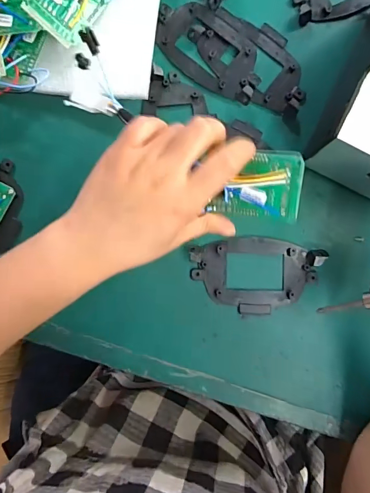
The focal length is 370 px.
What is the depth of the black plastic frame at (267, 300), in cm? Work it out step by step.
Opposite edges: (189, 259), (328, 253)
Real size ≈ 13.0 cm
Size in the image = √((328 - 189)² + (259 - 253)²) = 139 px
Distance from the camera = focal length · real size / size in the image = 370 · 13.0 / 139 = 34.6 cm
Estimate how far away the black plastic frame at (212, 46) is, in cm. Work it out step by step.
Opposite edges: (155, 38), (305, 94)
Real size ≈ 15.1 cm
Size in the image = √((305 - 155)² + (94 - 38)²) = 160 px
Distance from the camera = focal length · real size / size in the image = 370 · 15.1 / 160 = 34.9 cm
